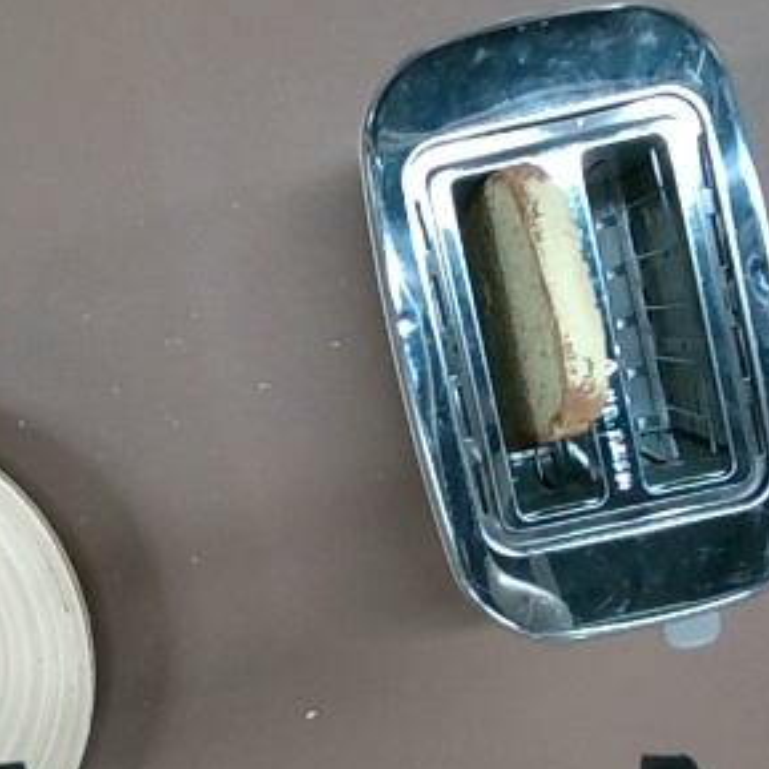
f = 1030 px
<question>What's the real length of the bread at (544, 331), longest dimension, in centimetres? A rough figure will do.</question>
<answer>10</answer>
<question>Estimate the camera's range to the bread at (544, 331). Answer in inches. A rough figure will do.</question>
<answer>15</answer>
